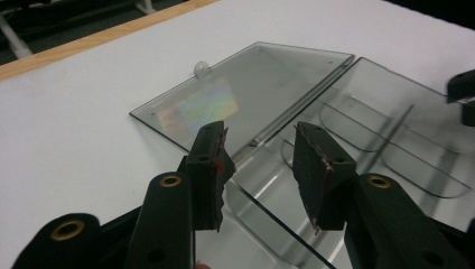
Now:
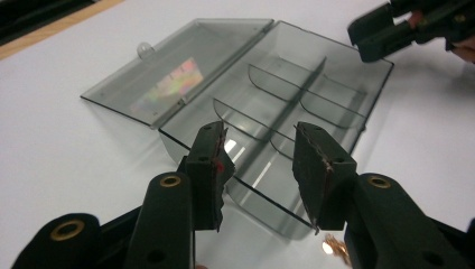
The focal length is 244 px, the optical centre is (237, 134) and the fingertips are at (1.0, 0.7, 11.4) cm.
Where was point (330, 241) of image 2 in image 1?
out of view
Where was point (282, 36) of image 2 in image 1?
[360, 74]
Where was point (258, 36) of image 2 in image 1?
[335, 72]
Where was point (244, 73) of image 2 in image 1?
[316, 112]
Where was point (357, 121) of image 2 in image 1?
[454, 189]
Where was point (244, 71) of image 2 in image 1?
[317, 109]
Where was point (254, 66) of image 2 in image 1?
[326, 104]
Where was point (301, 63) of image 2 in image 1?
[376, 106]
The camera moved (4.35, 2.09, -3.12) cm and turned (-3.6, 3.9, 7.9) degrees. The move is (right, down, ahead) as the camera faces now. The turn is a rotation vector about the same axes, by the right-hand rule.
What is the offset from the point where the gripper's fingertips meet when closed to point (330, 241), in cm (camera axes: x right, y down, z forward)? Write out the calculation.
In image 1: out of view, so can't triangulate
Depth by eye ~ 17.4 cm
Right of the camera = (x - centre x) * depth / focal length = (330 - 237) * 17.4 / 244 = 6.6 cm
Down from the camera = (y - centre y) * depth / focal length = (241 - 134) * 17.4 / 244 = 7.6 cm
Offset = (right, down, depth) - fingertips = (6.6, 7.6, 17.4) - (1.0, 0.7, 11.4) = (5.6, 6.9, 6.0) cm
Between the fingers? no
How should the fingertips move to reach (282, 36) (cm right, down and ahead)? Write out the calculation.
In image 1: (360, 74)
Lens distortion: small
With the camera's turn undone = (360, 74) rotated by (3.6, -3.9, -7.9) degrees = (332, 44)
Disparity in x = 332 - 282 = 50 px
Pixels from centre = 332 - 237 = 95 px
Depth = (focal length * move right - pixels from centre * move ahead) / disparity = (244 * 4.35 - 95 * (-3.12)) / 50 = (1061.4 - (-296.4)) / 50 = 1357.8 / 50 = 27.2 cm
Right of the camera = (x - centre x) * depth / focal length = (282 - 237) * 27.2 / 244 = 5.0 cm
Down from the camera = (y - centre y) * depth / focal length = (36 - 134) * 27.2 / 244 = -10.9 cm
Offset = (right, down, depth) - fingertips = (5.0, -10.9, 27.2) - (1.0, 0.7, 11.4) = (4.0, -11.6, 15.8) cm
Between the fingers? no
